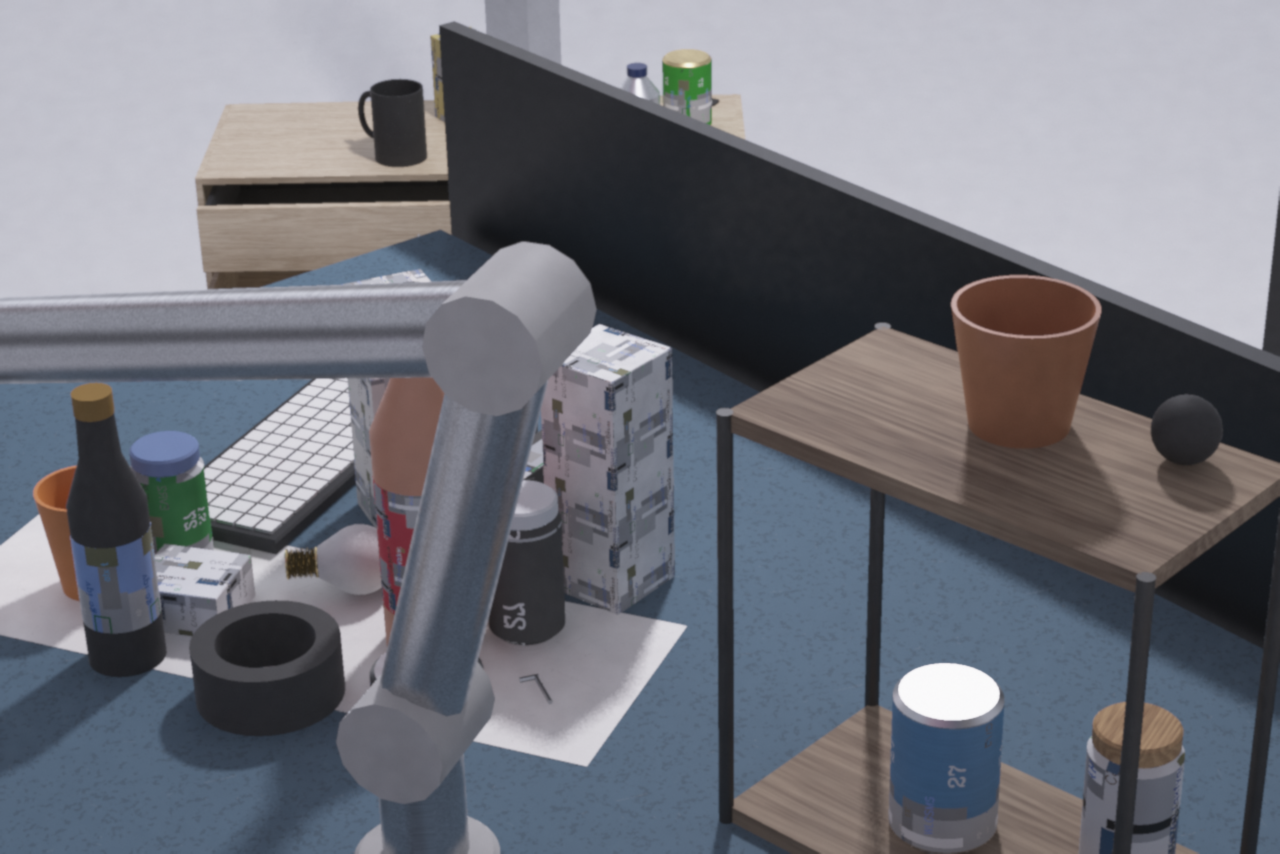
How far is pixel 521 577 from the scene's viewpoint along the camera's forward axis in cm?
188.9

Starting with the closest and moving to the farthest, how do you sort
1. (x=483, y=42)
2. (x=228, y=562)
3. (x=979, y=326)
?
1. (x=979, y=326)
2. (x=228, y=562)
3. (x=483, y=42)

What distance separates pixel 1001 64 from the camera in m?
5.606

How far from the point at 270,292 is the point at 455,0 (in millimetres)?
4713

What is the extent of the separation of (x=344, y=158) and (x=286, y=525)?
64.66 inches

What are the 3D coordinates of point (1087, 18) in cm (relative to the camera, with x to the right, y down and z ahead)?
(106.7, -97.4, 588.0)

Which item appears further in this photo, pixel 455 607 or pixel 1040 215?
pixel 1040 215

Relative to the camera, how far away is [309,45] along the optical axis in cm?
581.7

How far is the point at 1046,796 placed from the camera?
1.718 m

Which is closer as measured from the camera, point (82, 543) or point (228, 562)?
point (82, 543)

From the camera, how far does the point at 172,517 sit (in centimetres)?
199.8

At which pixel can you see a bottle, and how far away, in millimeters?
[112,545], 1843 millimeters

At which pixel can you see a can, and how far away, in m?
(945,758), 1.621 m

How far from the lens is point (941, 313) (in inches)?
82.76

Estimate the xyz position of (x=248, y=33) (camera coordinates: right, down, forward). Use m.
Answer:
(-0.937, -0.942, 5.904)

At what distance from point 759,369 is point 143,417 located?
0.576 metres

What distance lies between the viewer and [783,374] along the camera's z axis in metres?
2.301

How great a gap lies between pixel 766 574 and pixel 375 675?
0.357 metres

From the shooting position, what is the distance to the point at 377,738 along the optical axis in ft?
5.111
